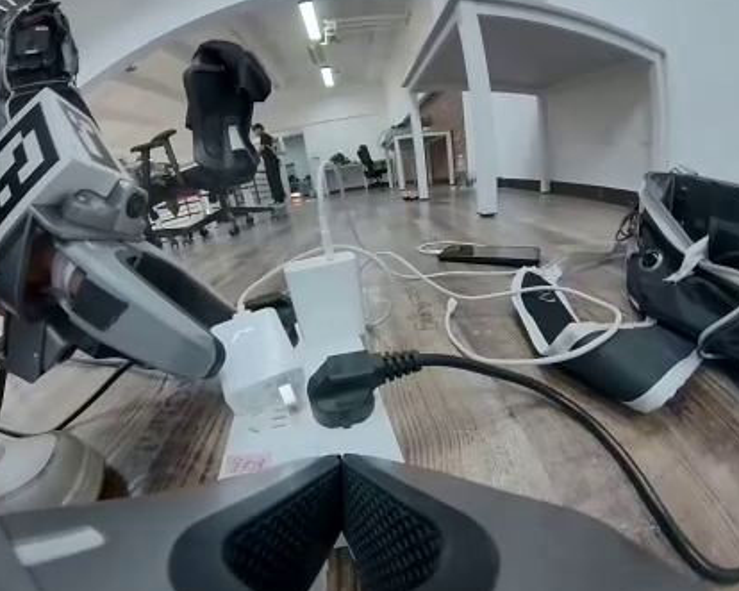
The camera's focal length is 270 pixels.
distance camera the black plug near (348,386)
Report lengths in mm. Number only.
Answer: 123
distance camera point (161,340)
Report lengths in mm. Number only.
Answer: 107
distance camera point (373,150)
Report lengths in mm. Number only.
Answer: 5488
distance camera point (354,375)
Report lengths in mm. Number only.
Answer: 124
